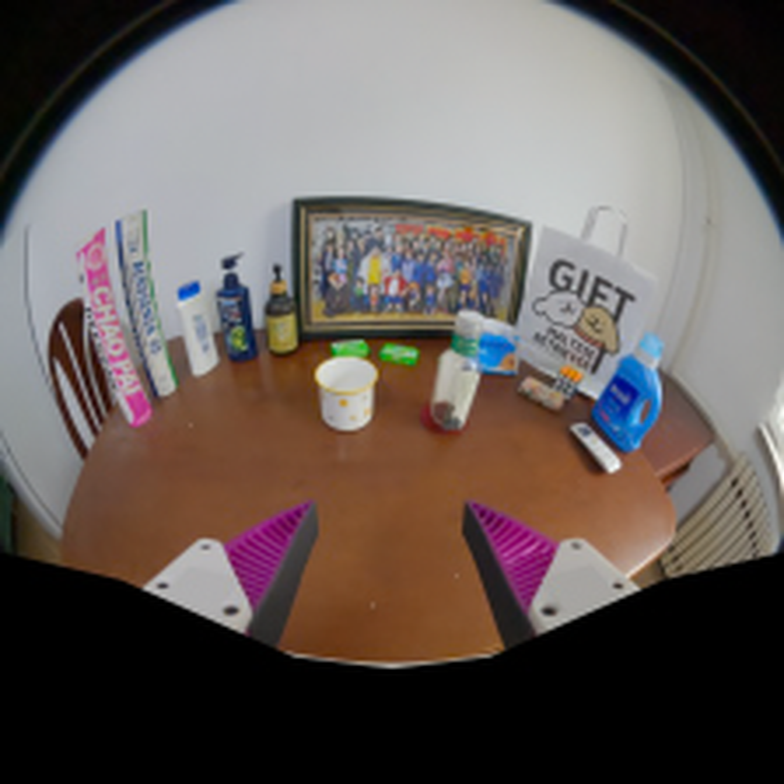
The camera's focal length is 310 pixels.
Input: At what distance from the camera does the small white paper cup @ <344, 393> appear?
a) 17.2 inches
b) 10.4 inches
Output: a
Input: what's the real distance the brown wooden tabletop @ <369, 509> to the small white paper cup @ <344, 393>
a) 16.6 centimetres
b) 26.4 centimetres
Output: a
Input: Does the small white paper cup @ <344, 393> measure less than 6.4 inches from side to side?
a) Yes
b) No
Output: a
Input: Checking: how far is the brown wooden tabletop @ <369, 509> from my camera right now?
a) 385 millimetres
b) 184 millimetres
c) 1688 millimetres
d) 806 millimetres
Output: a
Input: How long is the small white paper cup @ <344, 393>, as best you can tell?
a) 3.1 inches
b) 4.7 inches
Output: b
